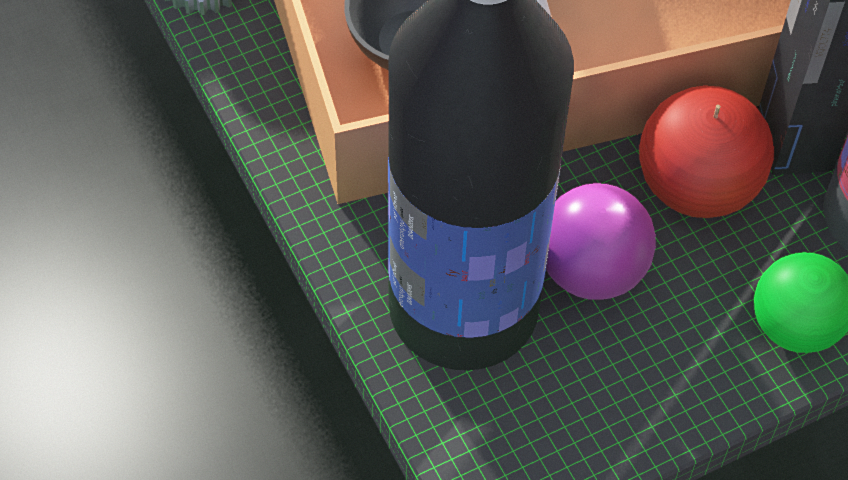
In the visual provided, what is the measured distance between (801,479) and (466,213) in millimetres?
1099

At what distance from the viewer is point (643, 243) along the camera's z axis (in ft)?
3.323

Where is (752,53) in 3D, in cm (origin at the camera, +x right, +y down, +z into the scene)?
(19.6, -11.1, 107.6)

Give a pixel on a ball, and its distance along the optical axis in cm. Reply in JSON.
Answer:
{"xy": [599, 242], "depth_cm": 100.3}

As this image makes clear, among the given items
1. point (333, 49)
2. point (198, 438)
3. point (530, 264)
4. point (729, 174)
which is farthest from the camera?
point (198, 438)

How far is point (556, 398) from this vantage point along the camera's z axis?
1.021 m

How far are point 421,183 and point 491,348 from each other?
16.3 cm

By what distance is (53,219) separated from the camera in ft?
6.677

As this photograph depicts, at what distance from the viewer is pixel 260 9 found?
3.812 feet

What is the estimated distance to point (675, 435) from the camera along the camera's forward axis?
3.314 feet

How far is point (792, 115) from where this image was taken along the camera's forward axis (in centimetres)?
104.7

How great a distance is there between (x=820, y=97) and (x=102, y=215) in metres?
1.167

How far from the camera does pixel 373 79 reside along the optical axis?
1131 mm

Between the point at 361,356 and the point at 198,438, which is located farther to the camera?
the point at 198,438

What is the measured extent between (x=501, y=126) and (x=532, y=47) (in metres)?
0.039

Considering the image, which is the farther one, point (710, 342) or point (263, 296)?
point (263, 296)

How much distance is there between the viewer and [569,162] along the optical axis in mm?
1104

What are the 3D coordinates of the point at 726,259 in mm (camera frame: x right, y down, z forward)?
(179, 12, 1070)
